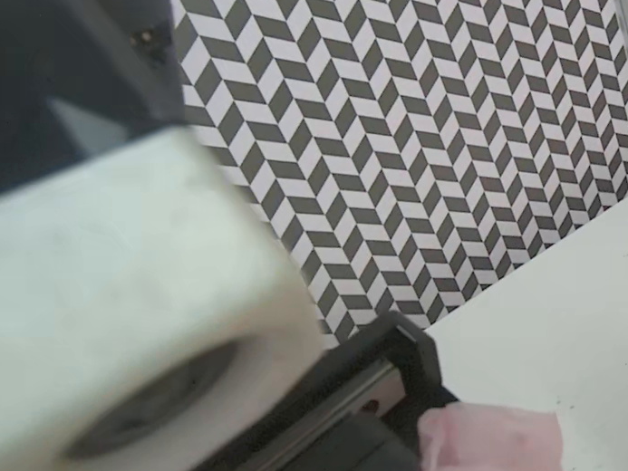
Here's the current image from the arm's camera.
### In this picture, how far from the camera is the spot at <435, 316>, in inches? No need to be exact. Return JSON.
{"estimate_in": 30}

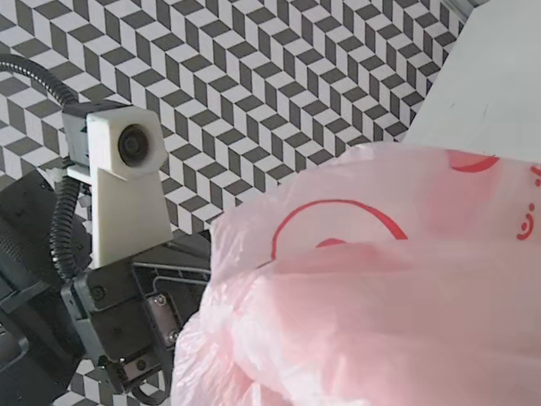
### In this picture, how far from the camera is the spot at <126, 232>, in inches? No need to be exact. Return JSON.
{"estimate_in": 13}

